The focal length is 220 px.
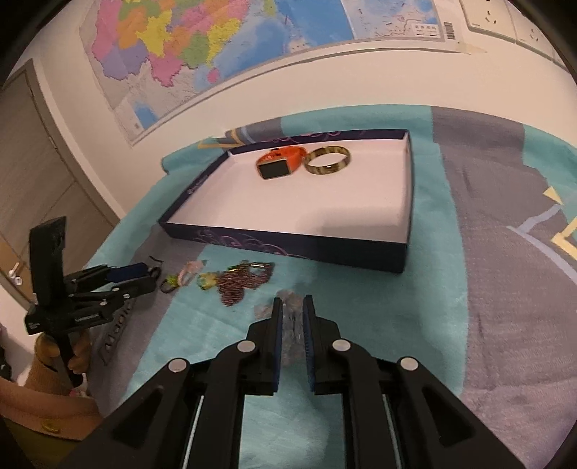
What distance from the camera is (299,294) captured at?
16.1 centimetres

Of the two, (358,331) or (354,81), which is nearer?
(358,331)

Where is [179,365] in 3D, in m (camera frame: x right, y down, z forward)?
(-0.038, 0.040, 0.062)

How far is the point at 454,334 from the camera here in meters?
0.10

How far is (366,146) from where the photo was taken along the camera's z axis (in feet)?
0.83

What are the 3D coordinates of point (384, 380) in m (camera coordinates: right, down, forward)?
(0.033, 0.045, 0.062)

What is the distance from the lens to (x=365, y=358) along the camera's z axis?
0.222 feet

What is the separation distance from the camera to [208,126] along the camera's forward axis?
43.1 centimetres

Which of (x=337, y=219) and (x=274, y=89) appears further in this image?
(x=274, y=89)

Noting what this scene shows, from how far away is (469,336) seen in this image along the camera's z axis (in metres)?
0.10

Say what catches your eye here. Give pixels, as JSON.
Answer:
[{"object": "coloured map", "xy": [202, 40]}, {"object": "brown door", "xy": [32, 152]}]

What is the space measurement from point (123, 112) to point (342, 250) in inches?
31.64

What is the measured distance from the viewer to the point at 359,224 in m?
0.18

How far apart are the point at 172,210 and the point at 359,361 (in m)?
0.31

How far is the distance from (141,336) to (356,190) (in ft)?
0.91

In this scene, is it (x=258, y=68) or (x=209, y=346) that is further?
(x=258, y=68)

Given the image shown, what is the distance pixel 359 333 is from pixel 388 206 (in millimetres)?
120

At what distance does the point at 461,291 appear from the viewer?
11.6 centimetres
